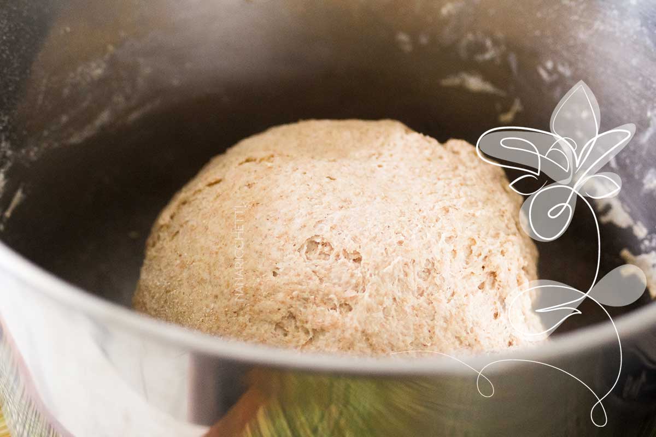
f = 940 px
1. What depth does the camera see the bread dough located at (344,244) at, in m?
~0.378 m
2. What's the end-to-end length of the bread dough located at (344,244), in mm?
~160 mm
